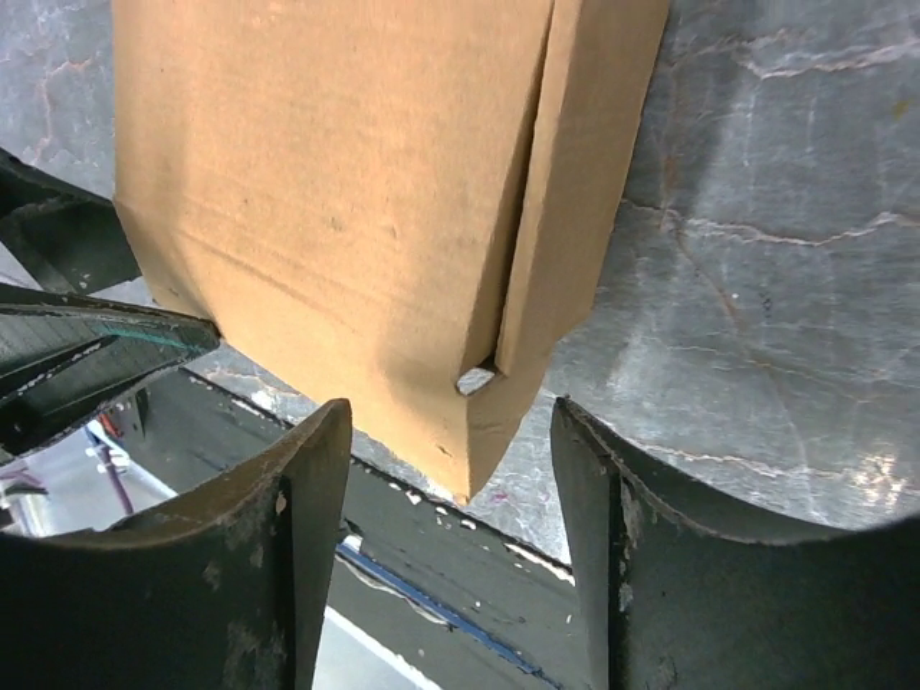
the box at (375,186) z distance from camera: 0.125 m
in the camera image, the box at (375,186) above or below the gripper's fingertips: Above
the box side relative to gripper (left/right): Left
